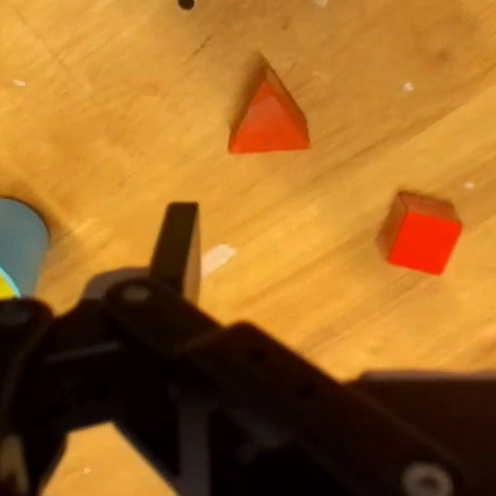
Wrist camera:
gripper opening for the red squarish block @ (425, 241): 46 millimetres
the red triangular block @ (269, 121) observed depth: 381 millimetres
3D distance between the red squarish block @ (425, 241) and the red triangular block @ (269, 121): 131 millimetres
